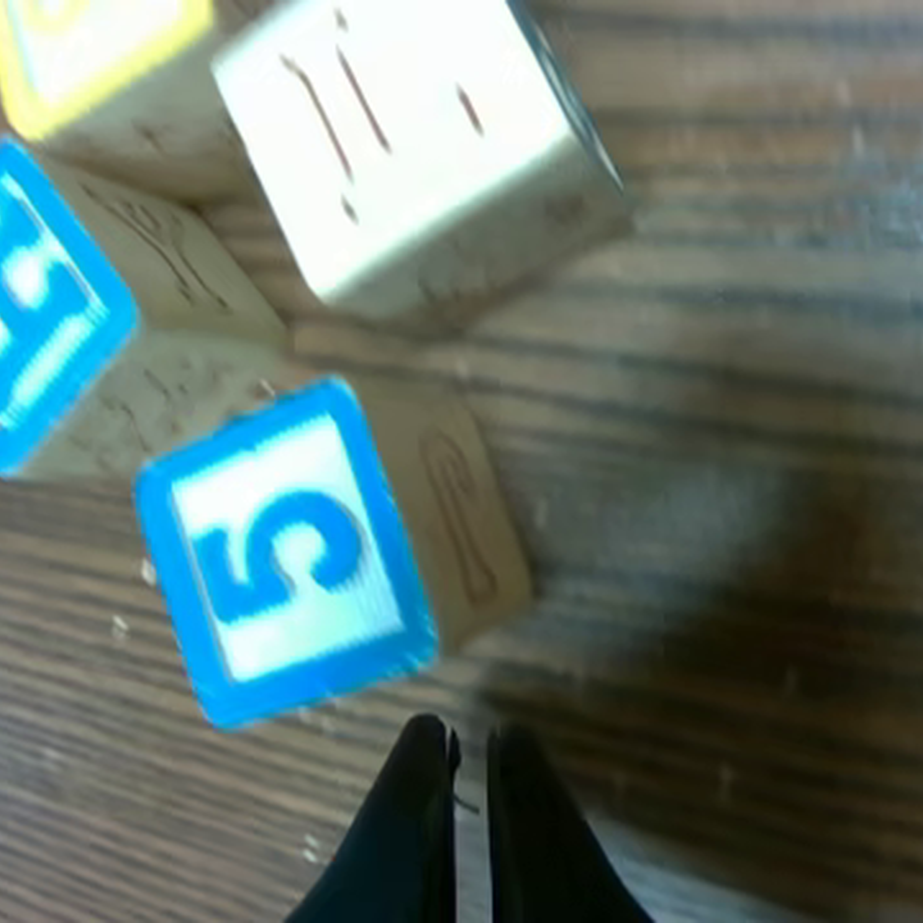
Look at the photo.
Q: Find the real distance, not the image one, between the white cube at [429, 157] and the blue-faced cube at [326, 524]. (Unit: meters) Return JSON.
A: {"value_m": 0.037}
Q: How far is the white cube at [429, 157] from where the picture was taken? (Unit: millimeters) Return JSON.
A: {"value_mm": 79}
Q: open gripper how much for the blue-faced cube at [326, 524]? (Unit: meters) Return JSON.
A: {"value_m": 0.040}
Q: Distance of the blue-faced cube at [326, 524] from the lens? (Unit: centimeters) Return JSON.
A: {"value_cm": 8.3}
